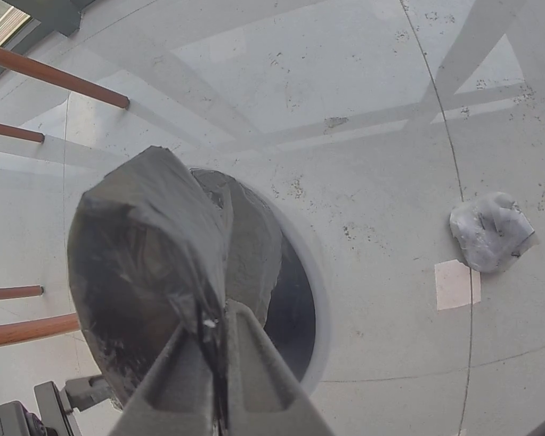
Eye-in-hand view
Measured from the camera, the closer of the spot at pixel column 41, row 183 and the spot at pixel column 153, row 40 is the spot at pixel column 153, row 40.
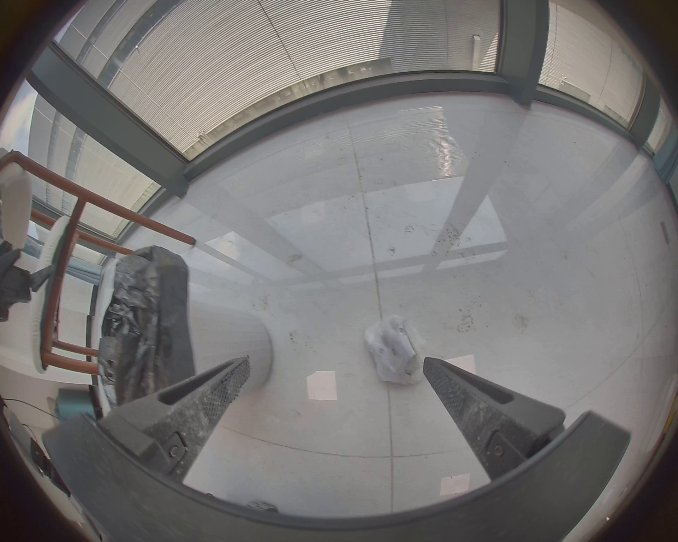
Measured from the camera, the closer of the spot at pixel column 492, row 188 and the spot at pixel column 434, row 414 is the spot at pixel column 434, row 414.
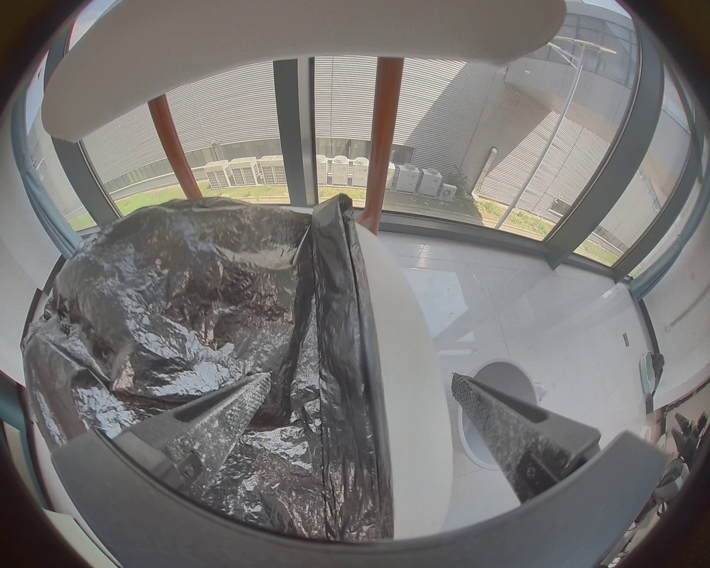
Measured from the camera, the closer of the spot at pixel column 433, row 172 and the spot at pixel column 483, row 354 is the spot at pixel column 483, row 354.
